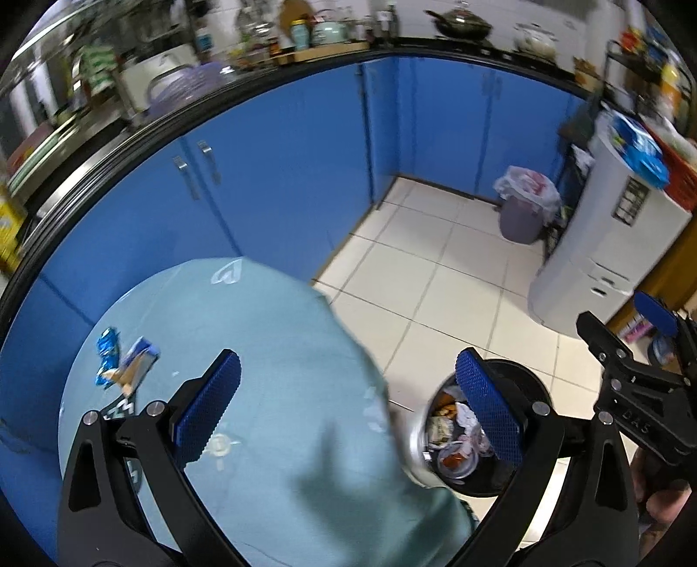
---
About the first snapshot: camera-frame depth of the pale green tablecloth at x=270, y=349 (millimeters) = 271
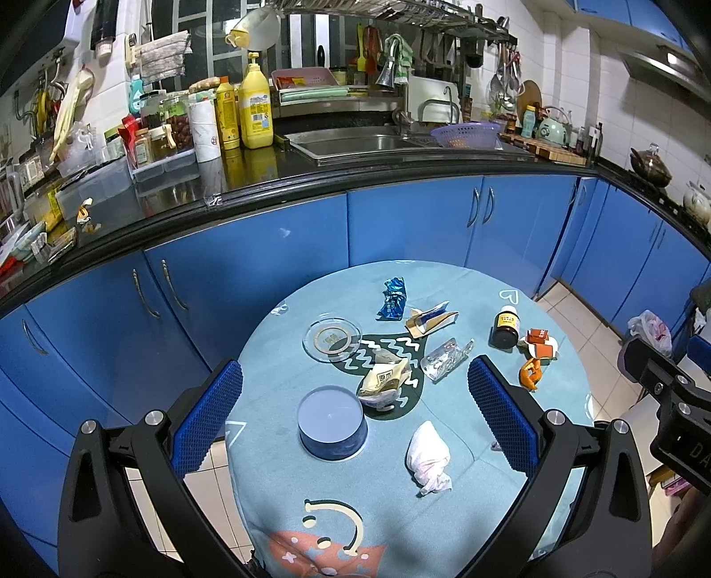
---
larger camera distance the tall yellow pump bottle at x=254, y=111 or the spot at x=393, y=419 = tall yellow pump bottle at x=254, y=111
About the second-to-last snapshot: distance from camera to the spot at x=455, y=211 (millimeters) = 1272
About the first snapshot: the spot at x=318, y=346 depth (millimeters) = 268
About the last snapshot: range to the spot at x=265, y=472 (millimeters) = 243
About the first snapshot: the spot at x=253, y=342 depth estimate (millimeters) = 279
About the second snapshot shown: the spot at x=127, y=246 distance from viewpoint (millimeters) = 322
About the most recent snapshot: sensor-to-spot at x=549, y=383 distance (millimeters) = 312
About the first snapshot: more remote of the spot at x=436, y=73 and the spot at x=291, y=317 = spot at x=436, y=73
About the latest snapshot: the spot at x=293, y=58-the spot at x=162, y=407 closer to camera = spot at x=162, y=407
